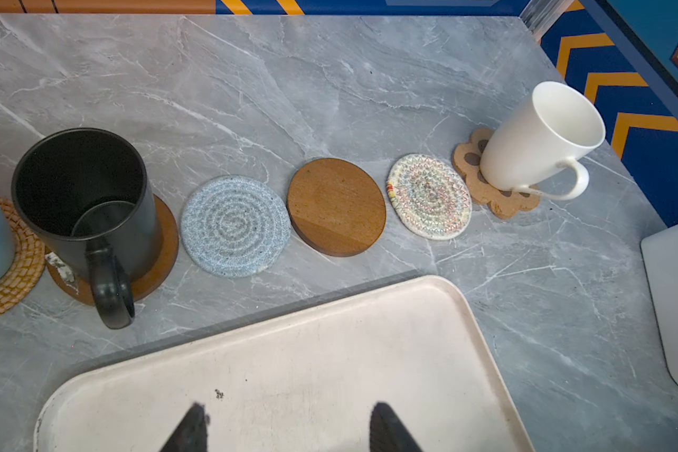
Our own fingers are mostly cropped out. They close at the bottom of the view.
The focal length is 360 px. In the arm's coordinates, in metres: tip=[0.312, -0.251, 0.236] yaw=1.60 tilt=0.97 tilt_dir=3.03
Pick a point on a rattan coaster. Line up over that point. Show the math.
Rattan coaster: at (16, 263)
Spot straight below the gripper: (228, 427)
Offset right in the picture ≈ -0.187 m
Offset up in the picture ≈ 0.116 m
Picture right, in the arm's axes = (cos(yaw), sin(yaw)) = (cos(1.60), sin(1.60)) = (-0.029, 1.000)
Picture up, in the arm's axes = (-sin(yaw), cos(yaw)) = (-1.000, -0.029)
Move = offset right × picture right + offset up × picture up = -0.187 × (-0.029, 1.000) + 0.116 × (-1.000, -0.029) = (-0.111, -0.190) m
Target = tip + move = (0.312, -0.251) + (-0.111, -0.190) = (0.201, -0.441) m
Distance to move = √((-0.111)² + (-0.190)²) = 0.220 m
Already lined up (within 0.02 m)? 0.220 ≥ 0.02, so no
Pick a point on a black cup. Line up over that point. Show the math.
Black cup: at (87, 203)
Spot straight below the gripper: (228, 427)
Offset right in the picture ≈ -0.137 m
Offset up in the picture ≈ 0.164 m
Picture right, in the arm's axes = (cos(yaw), sin(yaw)) = (cos(1.60), sin(1.60)) = (-0.029, 1.000)
Picture up, in the arm's axes = (-sin(yaw), cos(yaw)) = (-1.000, -0.029)
Move = offset right × picture right + offset up × picture up = -0.137 × (-0.029, 1.000) + 0.164 × (-1.000, -0.029) = (-0.160, -0.142) m
Target = tip + move = (0.312, -0.251) + (-0.160, -0.142) = (0.152, -0.393) m
Distance to move = √((-0.160)² + (-0.142)²) = 0.214 m
Already lined up (within 0.02 m)? 0.214 ≥ 0.02, so no
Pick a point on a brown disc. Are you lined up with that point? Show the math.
Brown disc: at (336, 206)
Spot straight below the gripper: (228, 427)
Offset right in the picture ≈ 0.098 m
Offset up in the picture ≈ 0.193 m
Picture right, in the arm's axes = (cos(yaw), sin(yaw)) = (cos(1.60), sin(1.60)) = (-0.029, 1.000)
Picture up, in the arm's axes = (-sin(yaw), cos(yaw)) = (-1.000, -0.029)
Move = offset right × picture right + offset up × picture up = 0.098 × (-0.029, 1.000) + 0.193 × (-1.000, -0.029) = (-0.196, 0.092) m
Target = tip + move = (0.312, -0.251) + (-0.196, 0.092) = (0.116, -0.159) m
Distance to move = √((-0.196)² + 0.092²) = 0.217 m
Lined up (within 0.02 m)? 0.217 ≥ 0.02, so no
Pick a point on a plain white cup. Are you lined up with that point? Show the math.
Plain white cup: at (542, 137)
Spot straight below the gripper: (228, 427)
Offset right in the picture ≈ 0.285 m
Offset up in the picture ≈ 0.238 m
Picture right, in the arm's axes = (cos(yaw), sin(yaw)) = (cos(1.60), sin(1.60)) = (-0.029, 1.000)
Picture up, in the arm's axes = (-sin(yaw), cos(yaw)) = (-1.000, -0.029)
Move = offset right × picture right + offset up × picture up = 0.285 × (-0.029, 1.000) + 0.238 × (-1.000, -0.029) = (-0.246, 0.278) m
Target = tip + move = (0.312, -0.251) + (-0.246, 0.278) = (0.066, 0.027) m
Distance to move = √((-0.246)² + 0.278²) = 0.371 m
Lined up (within 0.02 m)? 0.371 ≥ 0.02, so no
